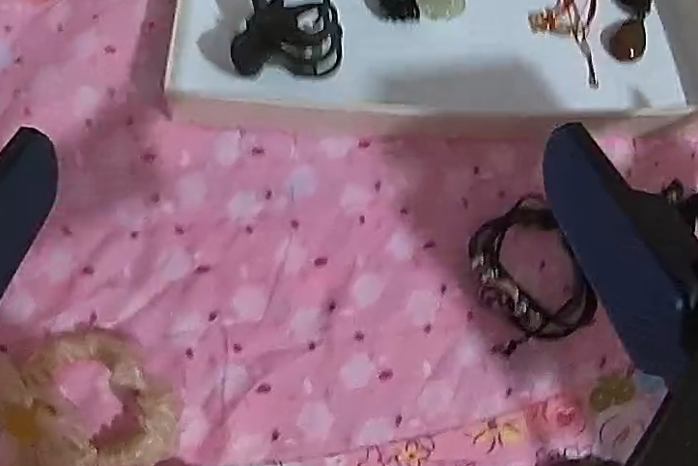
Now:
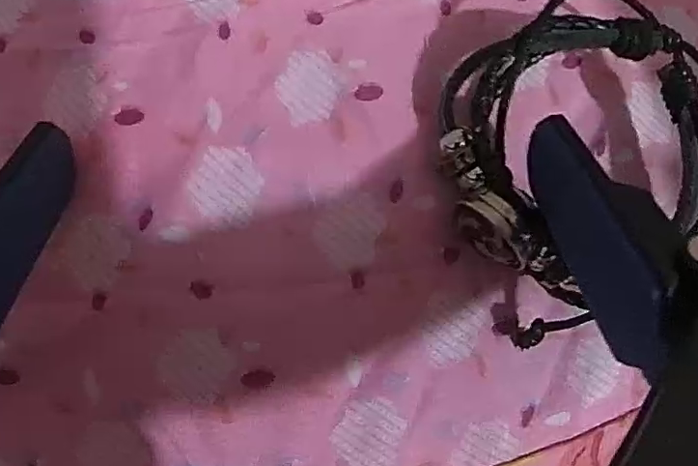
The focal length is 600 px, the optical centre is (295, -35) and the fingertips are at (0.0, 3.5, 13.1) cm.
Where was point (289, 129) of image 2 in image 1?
[394, 263]
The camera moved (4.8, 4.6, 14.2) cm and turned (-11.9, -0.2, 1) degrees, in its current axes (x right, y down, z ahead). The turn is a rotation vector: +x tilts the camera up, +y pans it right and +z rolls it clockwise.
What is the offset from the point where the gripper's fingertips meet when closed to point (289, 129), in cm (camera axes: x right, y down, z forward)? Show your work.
Same point in image 1: (394, 263)
Lens distortion: too large to triangulate
Depth ~ 12.1 cm
Right of the camera = (x - centre x) * depth / focal length = (289 - 295) * 12.1 / 600 = -0.1 cm
Down from the camera = (y - centre y) * depth / focal length = (129 - (-35)) * 12.1 / 600 = 3.3 cm
From the fingertips = (right, down, depth) - fingertips = (-0.1, 3.3, 12.1) - (0.0, 3.5, 13.1) = (-0.1, -0.2, -1.0) cm
If I closed now, would that point be between the fingertips? yes
